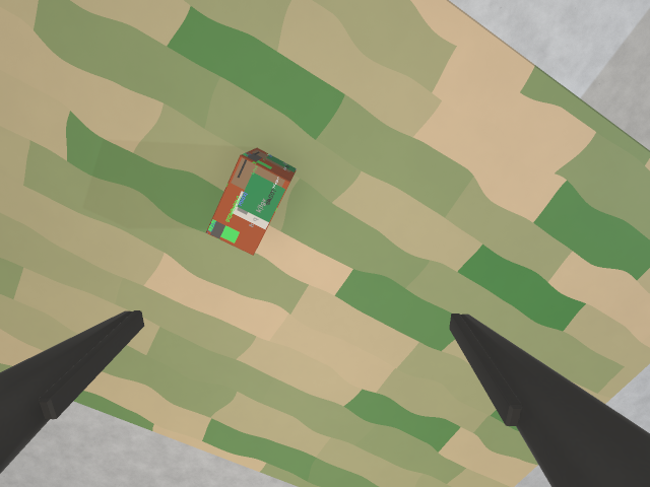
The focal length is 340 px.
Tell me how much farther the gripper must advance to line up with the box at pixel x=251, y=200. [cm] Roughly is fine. About 18 centimeters.
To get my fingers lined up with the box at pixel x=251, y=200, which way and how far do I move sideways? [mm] Estimate: 55 millimeters left.
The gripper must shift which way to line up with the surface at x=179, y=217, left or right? Left!
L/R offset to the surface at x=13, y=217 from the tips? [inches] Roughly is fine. That's 13 inches left.
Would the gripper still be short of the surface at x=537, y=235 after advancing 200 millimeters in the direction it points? Yes
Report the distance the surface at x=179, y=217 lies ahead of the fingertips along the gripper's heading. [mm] About 259 millimeters along the axis.
